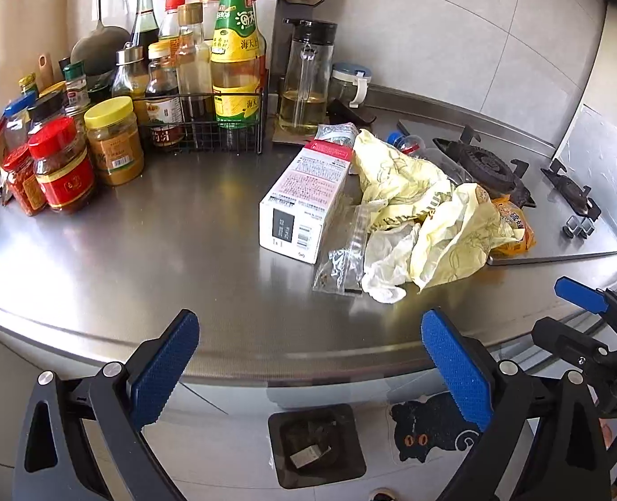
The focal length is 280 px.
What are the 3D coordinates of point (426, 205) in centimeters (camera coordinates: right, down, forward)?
(12.9, -4.8, 28.1)

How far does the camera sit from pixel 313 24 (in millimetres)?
287

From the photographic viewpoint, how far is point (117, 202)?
0.941 feet

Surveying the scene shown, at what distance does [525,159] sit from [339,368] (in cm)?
80.6

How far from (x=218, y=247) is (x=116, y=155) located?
0.633 feet

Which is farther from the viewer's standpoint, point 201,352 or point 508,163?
point 508,163

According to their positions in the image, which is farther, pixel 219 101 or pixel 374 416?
pixel 374 416

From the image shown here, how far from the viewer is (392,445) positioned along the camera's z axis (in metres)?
0.786

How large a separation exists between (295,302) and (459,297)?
6.89 inches

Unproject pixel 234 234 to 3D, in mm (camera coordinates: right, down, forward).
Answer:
(-77, -17, 281)

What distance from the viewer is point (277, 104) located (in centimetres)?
45.8

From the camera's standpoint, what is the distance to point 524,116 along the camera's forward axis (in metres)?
0.612

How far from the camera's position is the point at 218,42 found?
0.831ft

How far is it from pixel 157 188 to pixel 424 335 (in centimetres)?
33.9

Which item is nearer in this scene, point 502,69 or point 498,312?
point 498,312

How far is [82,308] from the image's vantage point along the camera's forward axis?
195 mm

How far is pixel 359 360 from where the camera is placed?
212 millimetres

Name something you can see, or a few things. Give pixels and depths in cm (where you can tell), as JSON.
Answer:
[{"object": "black cat-shaped floor mat", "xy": [433, 431], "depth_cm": 82.0}, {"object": "stainless steel counter", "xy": [133, 259], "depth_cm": 24.1}, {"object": "square dark grey trash bin", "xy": [317, 447], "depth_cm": 63.3}, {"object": "black wire rack", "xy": [205, 125]}, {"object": "clear crinkled plastic baggie", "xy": [341, 256]}]
